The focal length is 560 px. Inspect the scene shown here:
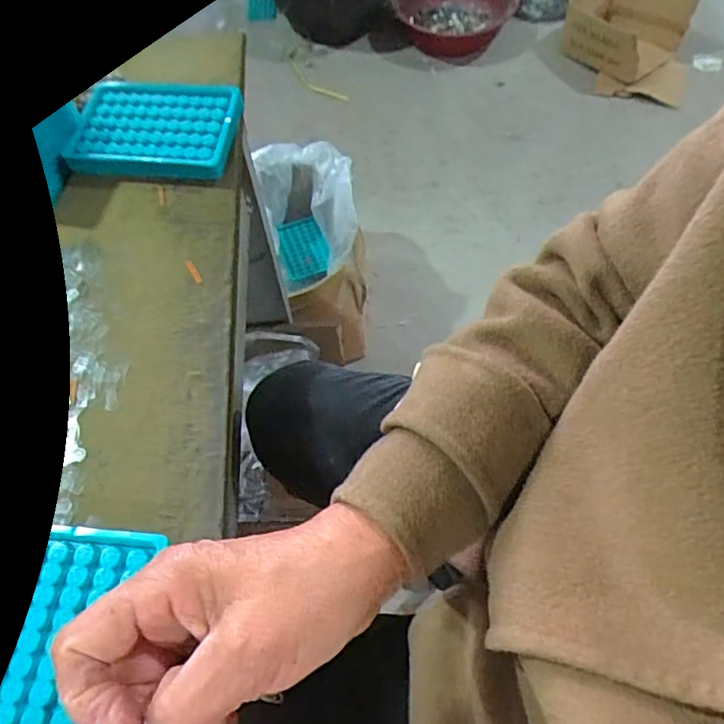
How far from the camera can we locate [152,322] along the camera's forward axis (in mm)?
399

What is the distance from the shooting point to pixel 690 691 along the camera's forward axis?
0.167m

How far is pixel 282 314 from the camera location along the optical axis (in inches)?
32.78

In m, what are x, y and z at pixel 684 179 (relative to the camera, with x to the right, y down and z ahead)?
(0.133, -0.075, 0.231)

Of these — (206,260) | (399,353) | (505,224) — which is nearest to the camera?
(206,260)

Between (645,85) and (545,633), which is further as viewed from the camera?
(645,85)

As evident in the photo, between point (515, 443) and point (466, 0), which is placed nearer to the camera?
point (515, 443)

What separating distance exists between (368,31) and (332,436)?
4.879 feet

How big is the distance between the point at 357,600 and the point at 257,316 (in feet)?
2.196

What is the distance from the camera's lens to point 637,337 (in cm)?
19.4

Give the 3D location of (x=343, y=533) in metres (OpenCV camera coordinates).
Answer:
(-0.007, 0.069, 0.225)

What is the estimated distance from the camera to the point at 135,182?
1.517 feet

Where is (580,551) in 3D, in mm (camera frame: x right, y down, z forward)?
(87, 75, 220)

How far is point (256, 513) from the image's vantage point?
813 mm

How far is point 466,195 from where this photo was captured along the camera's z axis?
137.1cm

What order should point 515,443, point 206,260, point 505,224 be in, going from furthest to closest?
point 505,224
point 206,260
point 515,443

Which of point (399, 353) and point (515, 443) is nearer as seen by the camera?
point (515, 443)

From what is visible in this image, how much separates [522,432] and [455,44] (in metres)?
1.647

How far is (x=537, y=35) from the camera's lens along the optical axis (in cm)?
164.6

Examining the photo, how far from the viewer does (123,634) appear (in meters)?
0.201

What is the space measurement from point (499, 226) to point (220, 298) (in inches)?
41.58

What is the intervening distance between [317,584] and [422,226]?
120.4 centimetres

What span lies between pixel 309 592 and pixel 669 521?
0.417 ft
